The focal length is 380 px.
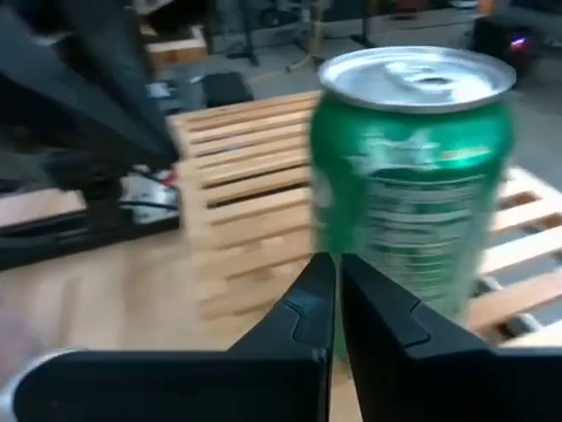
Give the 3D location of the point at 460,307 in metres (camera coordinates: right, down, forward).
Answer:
(0.078, 0.042, 0.160)

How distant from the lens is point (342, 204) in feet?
0.467

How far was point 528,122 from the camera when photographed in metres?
2.564

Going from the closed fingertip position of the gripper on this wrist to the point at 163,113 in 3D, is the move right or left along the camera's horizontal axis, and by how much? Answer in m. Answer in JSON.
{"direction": "left", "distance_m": 0.062}

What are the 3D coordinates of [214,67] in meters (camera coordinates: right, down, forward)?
(-0.686, -1.508, 4.048)

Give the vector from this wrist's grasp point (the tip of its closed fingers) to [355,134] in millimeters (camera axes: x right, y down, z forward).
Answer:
(7, -44, 22)

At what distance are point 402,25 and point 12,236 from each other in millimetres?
5213

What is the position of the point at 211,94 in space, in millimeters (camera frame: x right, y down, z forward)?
(-342, -580, 1921)

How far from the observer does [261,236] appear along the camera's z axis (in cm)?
24.8

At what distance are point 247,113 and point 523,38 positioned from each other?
3398 millimetres

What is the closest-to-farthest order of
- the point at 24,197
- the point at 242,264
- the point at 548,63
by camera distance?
the point at 242,264
the point at 24,197
the point at 548,63

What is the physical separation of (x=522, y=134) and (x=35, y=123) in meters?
2.894

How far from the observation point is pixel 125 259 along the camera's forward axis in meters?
0.495

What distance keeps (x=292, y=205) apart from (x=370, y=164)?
0.149m

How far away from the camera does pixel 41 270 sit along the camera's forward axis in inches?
19.40

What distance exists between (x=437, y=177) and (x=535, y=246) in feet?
0.461

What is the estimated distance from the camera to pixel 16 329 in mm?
348

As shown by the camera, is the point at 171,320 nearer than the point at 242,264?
No

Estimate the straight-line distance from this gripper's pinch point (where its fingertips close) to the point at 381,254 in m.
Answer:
0.041

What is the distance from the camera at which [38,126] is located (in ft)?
0.522

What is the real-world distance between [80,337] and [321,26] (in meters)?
5.018

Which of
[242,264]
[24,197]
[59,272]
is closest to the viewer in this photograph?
[242,264]

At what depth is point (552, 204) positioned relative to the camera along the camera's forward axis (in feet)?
0.802

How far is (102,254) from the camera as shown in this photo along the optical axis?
1.663ft

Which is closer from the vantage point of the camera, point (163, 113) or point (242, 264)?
point (163, 113)

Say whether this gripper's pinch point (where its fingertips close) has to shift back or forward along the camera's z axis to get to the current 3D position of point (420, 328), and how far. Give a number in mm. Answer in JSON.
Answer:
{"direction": "back", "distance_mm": 45}
